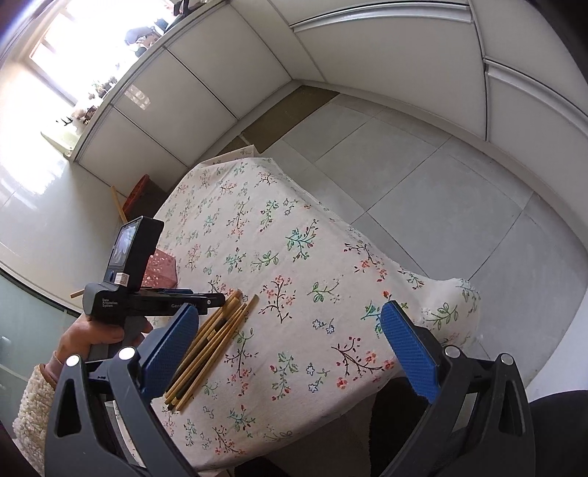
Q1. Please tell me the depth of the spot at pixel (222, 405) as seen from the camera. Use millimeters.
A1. 224

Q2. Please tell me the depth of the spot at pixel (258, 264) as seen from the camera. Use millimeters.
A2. 299

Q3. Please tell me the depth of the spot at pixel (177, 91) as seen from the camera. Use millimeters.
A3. 880

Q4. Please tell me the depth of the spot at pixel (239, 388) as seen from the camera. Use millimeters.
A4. 225

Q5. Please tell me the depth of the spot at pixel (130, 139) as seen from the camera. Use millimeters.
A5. 923

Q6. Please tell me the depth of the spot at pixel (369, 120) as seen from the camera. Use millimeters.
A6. 703

